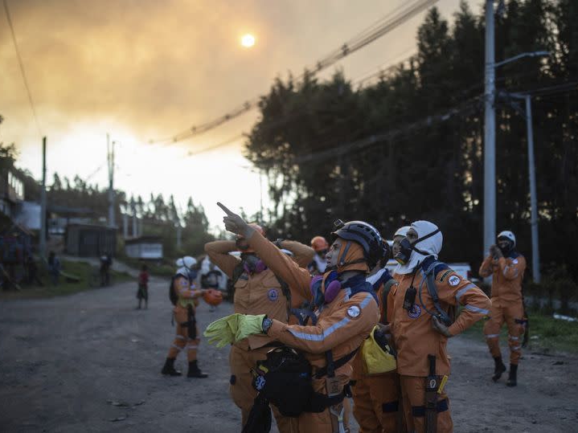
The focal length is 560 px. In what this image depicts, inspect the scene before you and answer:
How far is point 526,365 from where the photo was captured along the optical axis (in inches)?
410

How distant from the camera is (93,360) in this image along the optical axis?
1110 centimetres

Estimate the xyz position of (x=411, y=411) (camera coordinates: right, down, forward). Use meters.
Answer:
(0.98, 1.56, 4.45)

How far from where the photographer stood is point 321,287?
3.92 meters

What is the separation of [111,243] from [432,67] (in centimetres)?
4008

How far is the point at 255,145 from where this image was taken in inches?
1811

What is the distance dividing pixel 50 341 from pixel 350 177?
2746cm

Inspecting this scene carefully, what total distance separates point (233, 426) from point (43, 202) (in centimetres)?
3184

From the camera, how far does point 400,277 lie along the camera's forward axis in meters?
5.23

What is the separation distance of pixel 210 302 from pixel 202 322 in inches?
341

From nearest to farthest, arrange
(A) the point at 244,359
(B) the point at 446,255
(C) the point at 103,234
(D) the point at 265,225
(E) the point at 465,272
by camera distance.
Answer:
(A) the point at 244,359, (E) the point at 465,272, (B) the point at 446,255, (D) the point at 265,225, (C) the point at 103,234

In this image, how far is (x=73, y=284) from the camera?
33.5 metres

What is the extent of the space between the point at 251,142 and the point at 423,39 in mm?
16664

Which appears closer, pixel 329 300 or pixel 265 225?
pixel 329 300

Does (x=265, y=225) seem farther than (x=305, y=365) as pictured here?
Yes

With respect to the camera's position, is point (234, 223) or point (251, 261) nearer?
point (234, 223)

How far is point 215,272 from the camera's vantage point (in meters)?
24.5

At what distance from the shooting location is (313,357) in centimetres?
356

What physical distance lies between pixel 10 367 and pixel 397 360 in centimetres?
837

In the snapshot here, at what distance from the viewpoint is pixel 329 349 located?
3539 mm

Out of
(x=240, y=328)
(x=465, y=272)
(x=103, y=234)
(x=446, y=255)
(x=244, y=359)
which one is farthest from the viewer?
(x=103, y=234)

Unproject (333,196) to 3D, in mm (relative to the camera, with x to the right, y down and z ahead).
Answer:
(3115, -1415, 39310)

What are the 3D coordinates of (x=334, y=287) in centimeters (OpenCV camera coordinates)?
(30, 48, 373)
